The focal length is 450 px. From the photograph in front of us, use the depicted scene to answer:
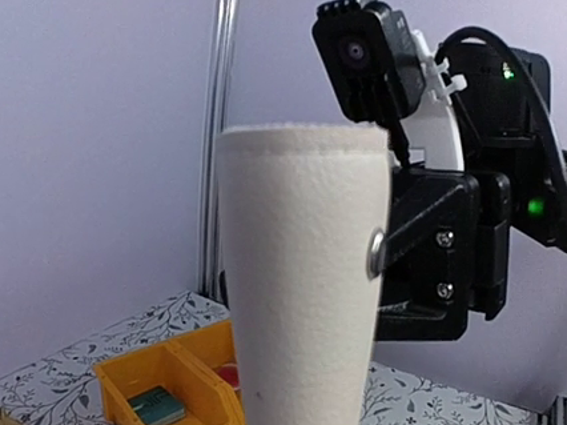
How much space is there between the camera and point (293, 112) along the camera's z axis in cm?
80.1

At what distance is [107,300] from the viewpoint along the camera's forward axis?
74.5 cm

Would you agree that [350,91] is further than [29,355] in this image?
No

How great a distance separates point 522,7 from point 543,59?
442 millimetres

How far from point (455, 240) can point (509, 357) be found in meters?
0.65

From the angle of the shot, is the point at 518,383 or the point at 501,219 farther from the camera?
the point at 518,383

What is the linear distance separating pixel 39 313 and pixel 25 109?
1.009 ft

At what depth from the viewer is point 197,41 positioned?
31.40 inches

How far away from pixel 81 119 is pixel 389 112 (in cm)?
57.4

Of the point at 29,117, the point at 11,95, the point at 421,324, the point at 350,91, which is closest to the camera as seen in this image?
the point at 421,324

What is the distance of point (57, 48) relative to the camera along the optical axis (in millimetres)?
558

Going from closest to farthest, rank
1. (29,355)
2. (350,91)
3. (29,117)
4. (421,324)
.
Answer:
(421,324)
(350,91)
(29,117)
(29,355)

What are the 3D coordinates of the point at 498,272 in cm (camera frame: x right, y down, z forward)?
(9.0, 2.5, 17.5)

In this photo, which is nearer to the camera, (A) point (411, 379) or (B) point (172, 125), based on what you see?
(A) point (411, 379)

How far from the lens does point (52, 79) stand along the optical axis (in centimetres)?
56.5

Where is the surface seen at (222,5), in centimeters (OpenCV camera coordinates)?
(-11.8, -39.8, 81.0)

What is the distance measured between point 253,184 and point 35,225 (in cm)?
64.9

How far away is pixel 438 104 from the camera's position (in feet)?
0.60

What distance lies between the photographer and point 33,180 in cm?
57.7

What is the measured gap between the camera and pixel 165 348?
1.948 ft

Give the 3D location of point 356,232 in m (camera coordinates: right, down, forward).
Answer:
(0.008, 0.002, 0.053)

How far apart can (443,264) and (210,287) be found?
2.759 ft

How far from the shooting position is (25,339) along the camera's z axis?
0.60 meters
